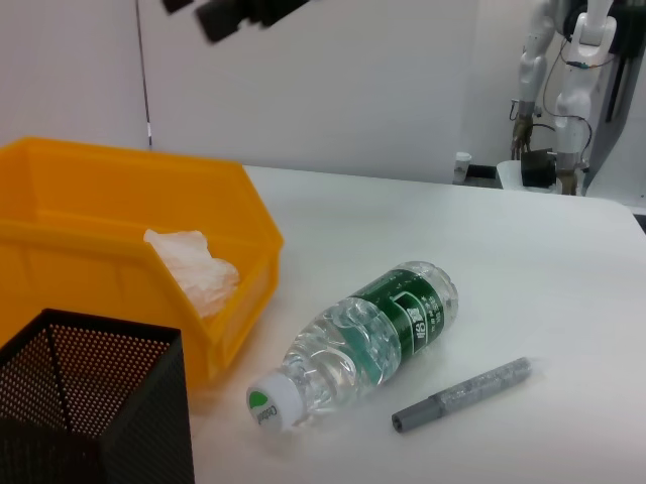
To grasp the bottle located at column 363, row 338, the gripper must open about 0.06 metres.
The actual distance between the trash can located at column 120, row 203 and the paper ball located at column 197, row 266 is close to 0.09 metres.
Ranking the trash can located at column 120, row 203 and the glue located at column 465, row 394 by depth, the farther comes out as the trash can.
